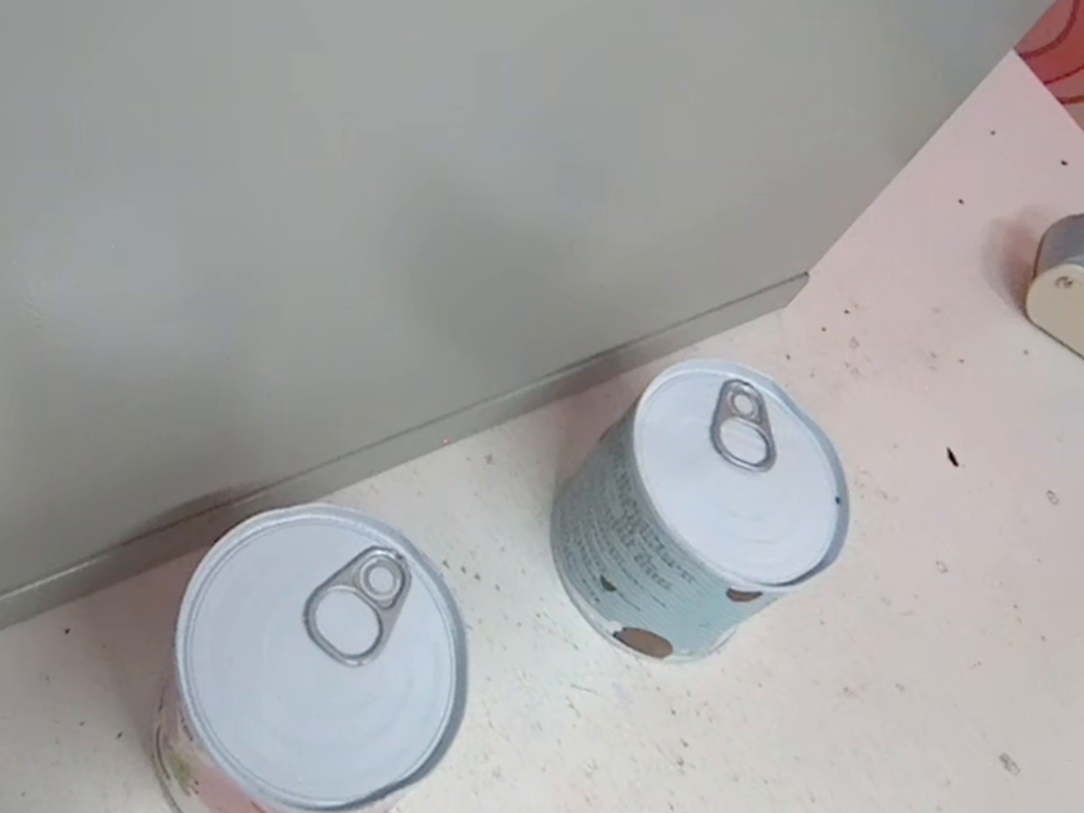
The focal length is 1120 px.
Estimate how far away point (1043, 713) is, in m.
0.414
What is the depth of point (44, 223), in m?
0.188
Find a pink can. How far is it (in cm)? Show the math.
Location: (315, 676)
Edge pixels: (170, 665), (463, 717)
Apparent size = √((463 - 170)² + (717 - 665)²) = 298 px
True size ≈ 7.3 cm
Distance = focal length · true size / apparent size = 1120 · 7.3 / 298 = 27.4 cm
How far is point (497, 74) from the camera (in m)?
0.223
